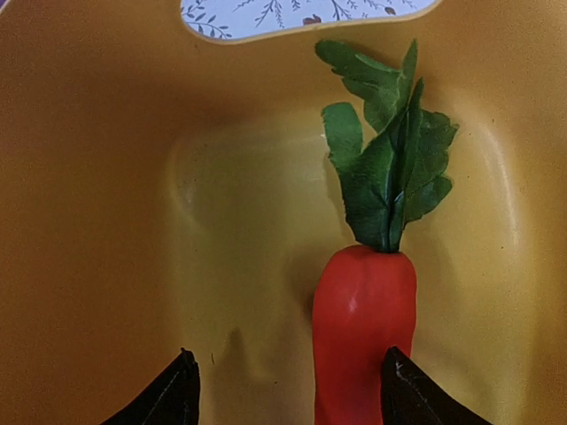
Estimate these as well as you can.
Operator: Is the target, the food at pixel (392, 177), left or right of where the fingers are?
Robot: Right.
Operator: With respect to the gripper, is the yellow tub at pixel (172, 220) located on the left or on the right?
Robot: Left.
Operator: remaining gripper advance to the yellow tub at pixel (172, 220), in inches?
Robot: 2.8 inches.
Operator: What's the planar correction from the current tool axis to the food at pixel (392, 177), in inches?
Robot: Right by 1.5 inches / up by 2.1 inches.
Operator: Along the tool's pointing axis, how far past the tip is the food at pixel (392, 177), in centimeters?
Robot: 3.7 centimeters.
